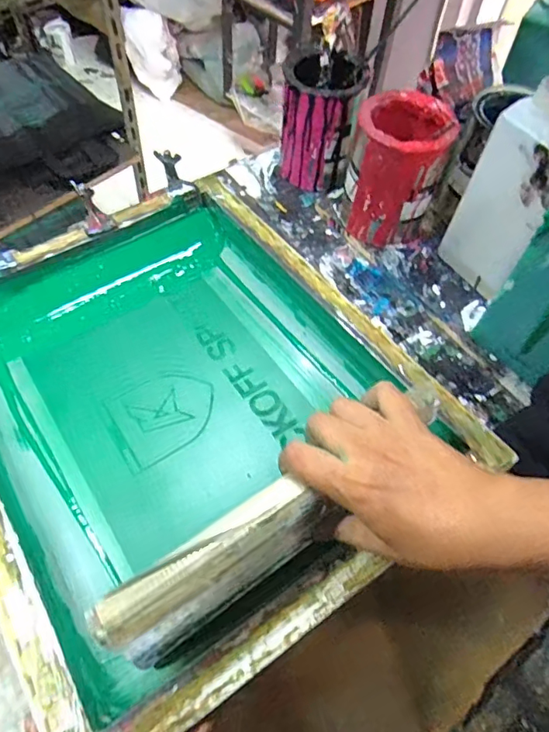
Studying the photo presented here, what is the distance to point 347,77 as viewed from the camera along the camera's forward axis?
2.129ft

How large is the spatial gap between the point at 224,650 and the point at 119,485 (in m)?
0.177

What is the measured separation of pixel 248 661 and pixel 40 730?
0.446 ft

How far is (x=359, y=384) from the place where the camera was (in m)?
0.514

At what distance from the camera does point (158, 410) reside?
0.498 meters

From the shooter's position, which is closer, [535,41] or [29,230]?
[535,41]

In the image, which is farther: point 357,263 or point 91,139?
point 91,139

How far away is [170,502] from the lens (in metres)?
0.446

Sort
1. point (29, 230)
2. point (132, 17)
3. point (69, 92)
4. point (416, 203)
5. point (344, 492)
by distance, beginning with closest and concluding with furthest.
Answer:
1. point (344, 492)
2. point (416, 203)
3. point (29, 230)
4. point (69, 92)
5. point (132, 17)

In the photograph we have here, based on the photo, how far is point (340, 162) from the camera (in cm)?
68.9

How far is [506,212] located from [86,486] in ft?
1.640

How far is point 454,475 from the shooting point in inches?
12.15

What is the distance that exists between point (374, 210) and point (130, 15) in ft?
6.815

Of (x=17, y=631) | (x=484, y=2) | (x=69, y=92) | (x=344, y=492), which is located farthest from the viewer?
(x=484, y=2)

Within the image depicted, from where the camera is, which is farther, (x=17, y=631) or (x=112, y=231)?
(x=112, y=231)

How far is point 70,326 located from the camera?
0.565 metres

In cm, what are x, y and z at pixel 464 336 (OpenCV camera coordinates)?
(22.3, -3.4, 58.8)

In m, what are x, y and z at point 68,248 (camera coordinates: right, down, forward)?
(-0.241, -0.137, 0.586)

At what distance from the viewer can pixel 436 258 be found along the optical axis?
637 millimetres

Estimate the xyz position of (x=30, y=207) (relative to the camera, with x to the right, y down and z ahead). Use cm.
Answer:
(-59.0, -38.4, 121.2)

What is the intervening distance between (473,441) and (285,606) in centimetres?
21.1

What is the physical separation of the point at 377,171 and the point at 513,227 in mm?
158

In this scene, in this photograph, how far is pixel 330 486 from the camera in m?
0.313
